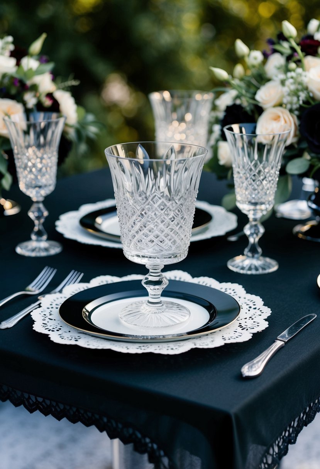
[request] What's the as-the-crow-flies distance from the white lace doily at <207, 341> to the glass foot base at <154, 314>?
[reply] Approx. 8cm
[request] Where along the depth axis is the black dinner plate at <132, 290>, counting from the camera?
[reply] Approx. 122cm
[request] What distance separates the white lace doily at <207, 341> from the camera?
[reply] Approx. 108cm
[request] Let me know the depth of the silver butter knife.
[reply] Approx. 107cm
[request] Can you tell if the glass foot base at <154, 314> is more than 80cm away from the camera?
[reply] Yes
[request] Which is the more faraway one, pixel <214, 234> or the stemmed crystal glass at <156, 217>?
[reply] Pixel <214, 234>
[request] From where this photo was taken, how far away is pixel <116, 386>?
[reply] Approx. 102cm
